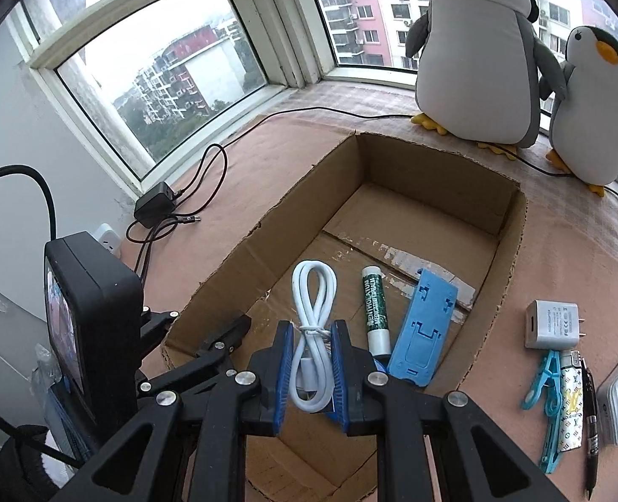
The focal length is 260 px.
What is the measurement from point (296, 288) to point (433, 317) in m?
0.11

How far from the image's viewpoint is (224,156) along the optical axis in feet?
1.31

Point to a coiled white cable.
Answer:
(313, 293)

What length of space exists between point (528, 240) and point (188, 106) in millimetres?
582

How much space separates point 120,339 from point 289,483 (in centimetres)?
13.2

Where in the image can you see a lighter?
(571, 407)

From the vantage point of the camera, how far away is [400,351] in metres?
0.16

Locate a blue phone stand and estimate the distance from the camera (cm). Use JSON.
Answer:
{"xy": [424, 327], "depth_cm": 16.4}

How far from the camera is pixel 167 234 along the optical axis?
0.34m

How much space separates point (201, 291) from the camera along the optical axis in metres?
0.18

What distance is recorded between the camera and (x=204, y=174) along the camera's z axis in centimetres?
40.2

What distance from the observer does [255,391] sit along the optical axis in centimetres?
7.2

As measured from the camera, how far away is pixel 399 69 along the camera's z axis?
0.40 m

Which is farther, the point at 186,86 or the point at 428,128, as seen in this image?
the point at 186,86

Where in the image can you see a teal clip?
[552, 374]

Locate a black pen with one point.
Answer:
(591, 423)

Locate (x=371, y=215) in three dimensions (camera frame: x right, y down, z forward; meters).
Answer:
(0.060, -0.034, 0.246)

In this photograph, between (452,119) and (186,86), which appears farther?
(186,86)

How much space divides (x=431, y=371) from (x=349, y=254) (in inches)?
4.81

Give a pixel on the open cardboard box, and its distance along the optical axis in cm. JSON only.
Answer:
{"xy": [512, 238], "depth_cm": 14.3}

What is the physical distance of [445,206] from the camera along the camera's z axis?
0.22 m

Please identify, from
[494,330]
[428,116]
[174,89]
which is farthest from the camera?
[174,89]

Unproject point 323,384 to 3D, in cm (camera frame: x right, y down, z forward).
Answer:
(0.6, 5.7, 10.1)
